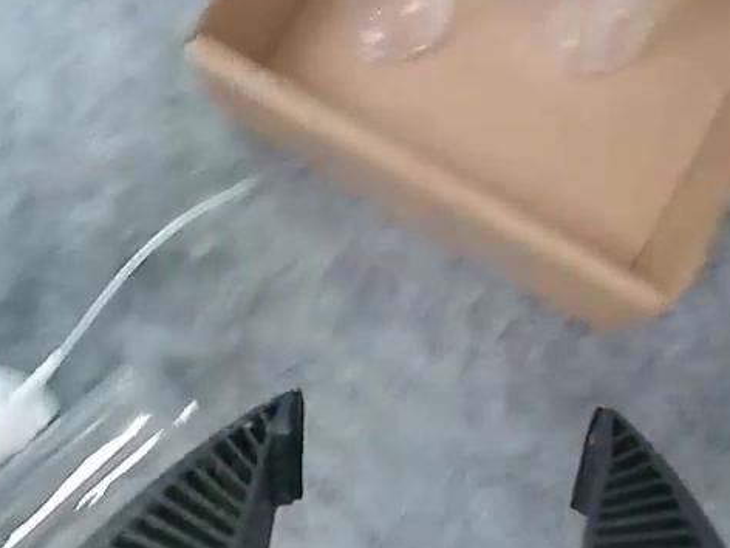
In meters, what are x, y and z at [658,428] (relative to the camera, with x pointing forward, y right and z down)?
(0.271, 0.115, 0.060)

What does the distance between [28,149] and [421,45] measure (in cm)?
17.7

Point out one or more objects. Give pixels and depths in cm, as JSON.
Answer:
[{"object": "box", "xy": [405, 189], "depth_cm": 26.4}]

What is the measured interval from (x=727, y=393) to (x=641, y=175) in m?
0.095

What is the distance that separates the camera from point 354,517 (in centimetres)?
26.8

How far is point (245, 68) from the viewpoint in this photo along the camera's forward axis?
0.259m

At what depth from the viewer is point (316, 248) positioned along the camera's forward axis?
0.297m

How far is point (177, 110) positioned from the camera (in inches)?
12.33

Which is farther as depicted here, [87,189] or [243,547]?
[87,189]

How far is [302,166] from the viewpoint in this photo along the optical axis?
307mm

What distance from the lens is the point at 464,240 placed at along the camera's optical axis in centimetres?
27.6

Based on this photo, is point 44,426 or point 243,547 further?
point 44,426

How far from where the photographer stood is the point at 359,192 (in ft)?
0.978

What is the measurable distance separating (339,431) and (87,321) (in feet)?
0.374

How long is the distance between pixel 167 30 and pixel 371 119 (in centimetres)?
10.5

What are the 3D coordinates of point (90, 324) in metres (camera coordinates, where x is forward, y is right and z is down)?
(0.289, -0.113, 0.021)

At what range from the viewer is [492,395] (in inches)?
10.96
